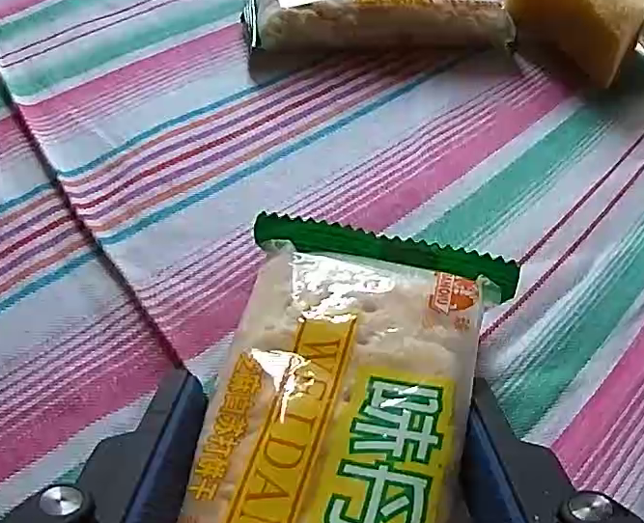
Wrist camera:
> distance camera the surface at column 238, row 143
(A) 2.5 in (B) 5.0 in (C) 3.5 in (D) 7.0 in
(D)
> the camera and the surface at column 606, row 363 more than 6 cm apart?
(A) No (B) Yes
(B)
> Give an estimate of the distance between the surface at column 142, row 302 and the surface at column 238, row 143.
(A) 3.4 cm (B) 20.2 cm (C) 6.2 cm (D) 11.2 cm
(C)
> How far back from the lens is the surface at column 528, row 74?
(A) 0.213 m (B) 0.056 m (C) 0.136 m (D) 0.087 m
(A)
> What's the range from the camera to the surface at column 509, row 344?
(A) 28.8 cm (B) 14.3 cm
(B)
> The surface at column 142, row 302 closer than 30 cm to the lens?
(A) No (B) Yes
(B)
